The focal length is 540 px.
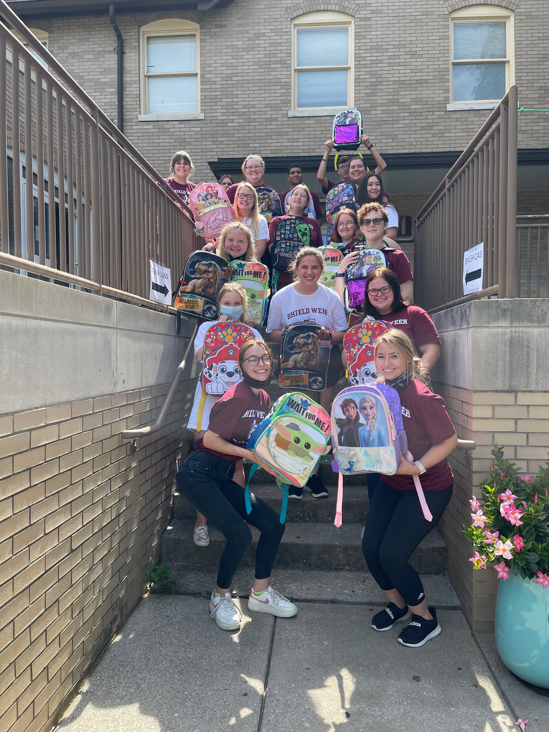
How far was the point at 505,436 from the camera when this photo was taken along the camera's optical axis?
3260mm

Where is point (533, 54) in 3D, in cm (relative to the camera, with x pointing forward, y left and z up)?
(1037, -499, 602)

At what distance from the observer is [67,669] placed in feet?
8.79

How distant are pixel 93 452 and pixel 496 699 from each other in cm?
248

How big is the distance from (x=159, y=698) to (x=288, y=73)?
36.2ft

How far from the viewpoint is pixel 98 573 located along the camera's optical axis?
3.05 meters

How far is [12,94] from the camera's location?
2.44 metres

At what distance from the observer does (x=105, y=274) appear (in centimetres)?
343

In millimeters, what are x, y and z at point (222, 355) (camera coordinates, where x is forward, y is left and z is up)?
(3867, 371, 77)

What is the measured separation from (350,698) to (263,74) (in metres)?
11.0

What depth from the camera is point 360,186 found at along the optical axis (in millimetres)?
5617

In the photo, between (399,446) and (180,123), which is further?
(180,123)

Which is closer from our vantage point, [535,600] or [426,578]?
[535,600]

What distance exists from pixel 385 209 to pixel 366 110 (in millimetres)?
6380

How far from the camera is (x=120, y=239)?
12.5 feet

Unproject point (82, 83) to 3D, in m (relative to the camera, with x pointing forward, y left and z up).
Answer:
(10.97, 3.93, 5.78)

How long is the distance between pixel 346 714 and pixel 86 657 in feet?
4.60

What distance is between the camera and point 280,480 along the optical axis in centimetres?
302

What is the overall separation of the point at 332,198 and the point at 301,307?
2.23 metres

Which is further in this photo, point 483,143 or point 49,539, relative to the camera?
point 483,143

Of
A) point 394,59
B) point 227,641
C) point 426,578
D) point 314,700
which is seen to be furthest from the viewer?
point 394,59

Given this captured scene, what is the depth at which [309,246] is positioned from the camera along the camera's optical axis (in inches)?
192

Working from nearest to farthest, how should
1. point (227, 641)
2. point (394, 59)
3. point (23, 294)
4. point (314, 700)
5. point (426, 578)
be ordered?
point (23, 294) → point (314, 700) → point (227, 641) → point (426, 578) → point (394, 59)
